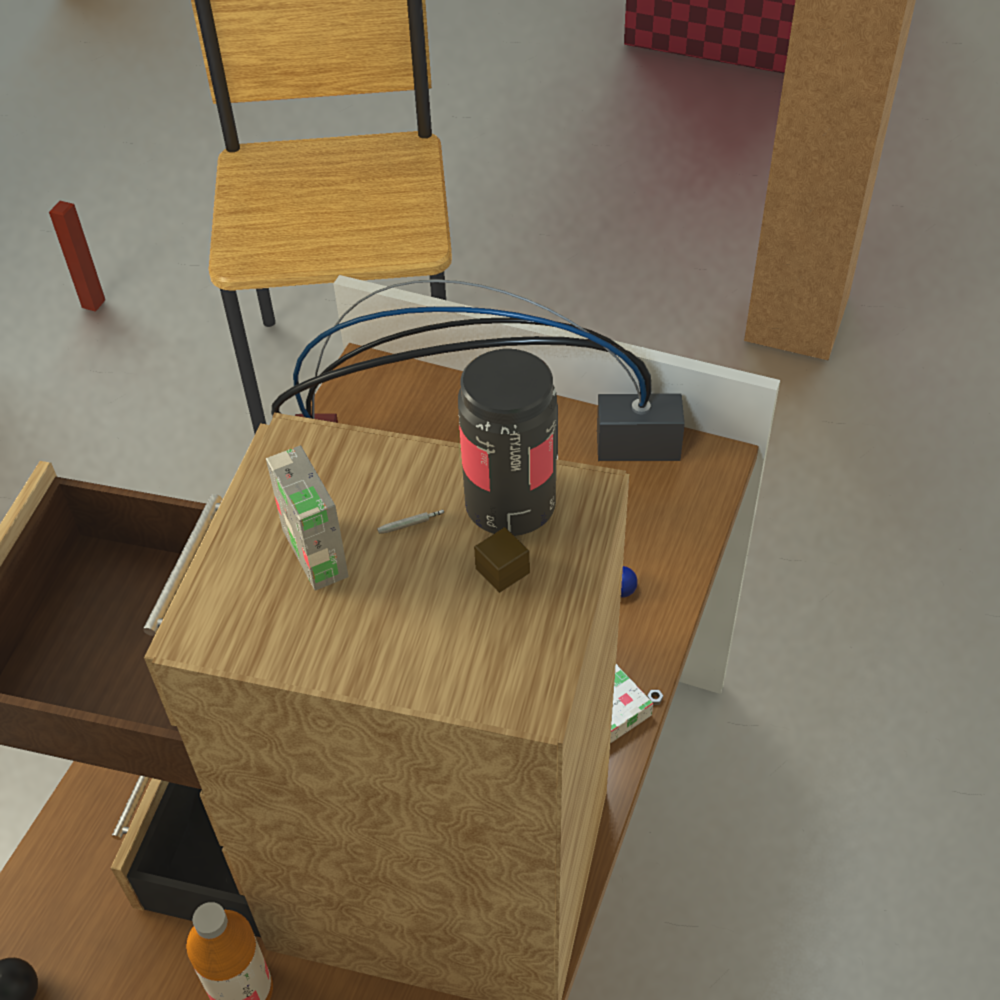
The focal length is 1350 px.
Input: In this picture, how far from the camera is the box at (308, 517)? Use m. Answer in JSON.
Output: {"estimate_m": 0.98}
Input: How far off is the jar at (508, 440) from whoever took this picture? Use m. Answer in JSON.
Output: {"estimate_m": 0.99}
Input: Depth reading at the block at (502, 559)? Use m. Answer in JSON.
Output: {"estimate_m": 1.02}
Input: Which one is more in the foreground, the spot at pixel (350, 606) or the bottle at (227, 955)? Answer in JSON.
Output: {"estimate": "spot at pixel (350, 606)"}
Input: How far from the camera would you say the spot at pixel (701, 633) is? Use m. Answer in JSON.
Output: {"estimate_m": 2.24}
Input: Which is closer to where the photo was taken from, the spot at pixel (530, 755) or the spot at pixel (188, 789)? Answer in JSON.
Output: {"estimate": "spot at pixel (530, 755)"}
